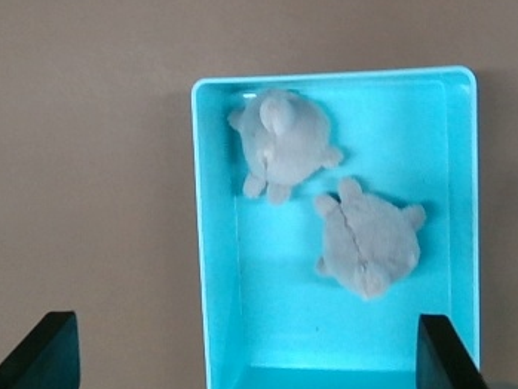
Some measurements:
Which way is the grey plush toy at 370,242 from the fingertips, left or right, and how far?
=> 0.088 m to the right
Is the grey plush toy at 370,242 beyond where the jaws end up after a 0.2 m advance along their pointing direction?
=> Yes
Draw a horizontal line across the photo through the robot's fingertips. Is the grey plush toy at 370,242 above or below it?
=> Above
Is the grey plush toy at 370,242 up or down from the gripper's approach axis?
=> Down
